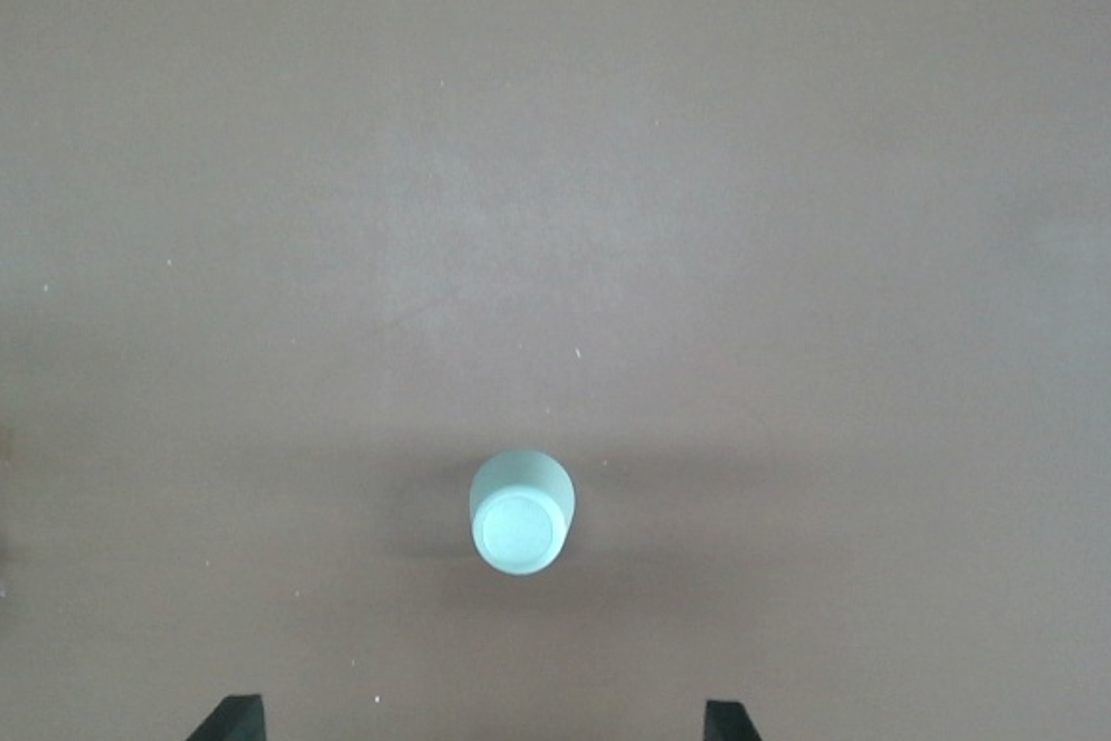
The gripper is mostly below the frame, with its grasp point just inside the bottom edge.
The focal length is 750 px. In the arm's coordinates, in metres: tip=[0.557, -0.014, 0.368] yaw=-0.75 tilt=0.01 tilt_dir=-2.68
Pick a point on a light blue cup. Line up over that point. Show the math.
Light blue cup: at (522, 493)
Where the gripper would land: (522, 483)
Offset right in the image ~ 0.001 m
Offset up in the image ~ -0.005 m
Image right, in the arm's axes = (cos(yaw), sin(yaw)) = (cos(-0.75), sin(-0.75)) = (0.732, -0.682)
Image up, in the arm's axes = (-sin(yaw), cos(yaw)) = (0.682, 0.732)
Move = offset right * image right + offset up * image up = 0.001 * (0.732, -0.682) + (-0.005) * (0.682, 0.732) = (-0.003, -0.004) m
New position = tip + move = (0.557, -0.014) + (-0.003, -0.004) = (0.554, -0.018) m
Distance to move = sqrt((-0.003)**2 + (-0.004)**2) = 0.005 m
Lined up before the move (within 0.02 m)? 0.005 < 0.02, so yes
